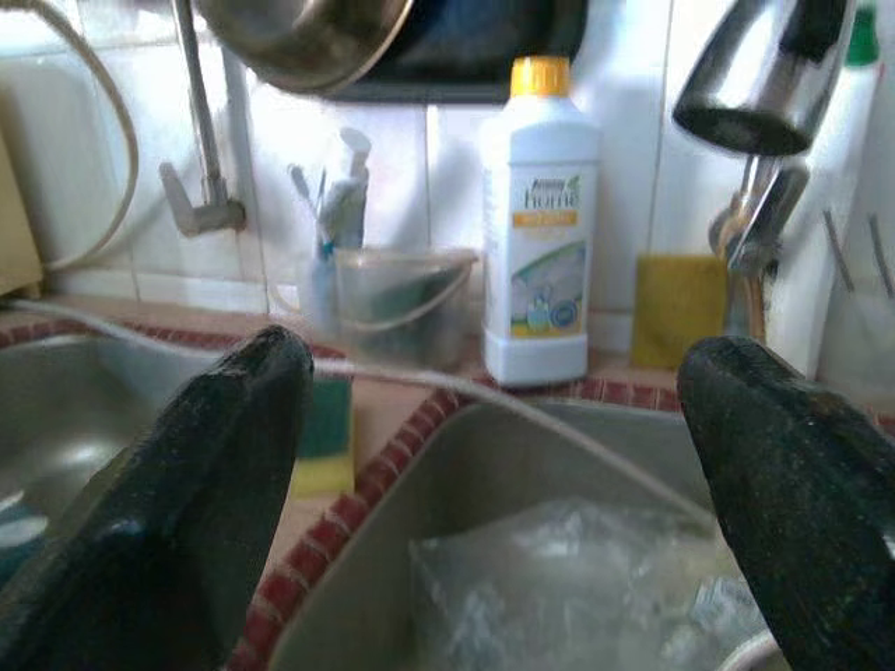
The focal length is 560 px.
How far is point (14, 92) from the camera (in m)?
0.635
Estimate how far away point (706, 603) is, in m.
0.345
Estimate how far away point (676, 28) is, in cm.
40.4
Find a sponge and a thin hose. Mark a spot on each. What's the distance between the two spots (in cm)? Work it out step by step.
Sponge: at (681, 290), depth ≈ 42.2 cm
Thin hose: at (91, 59), depth ≈ 46.1 cm
Offset in the image plane ≈ 50.9 cm
Depth offset = 46.1 − 42.2 = 3.9 cm
Straight-line distance = √(offset in the image plane² + depth offset²) = √(50.9² + 3.9²) = 51.0 cm
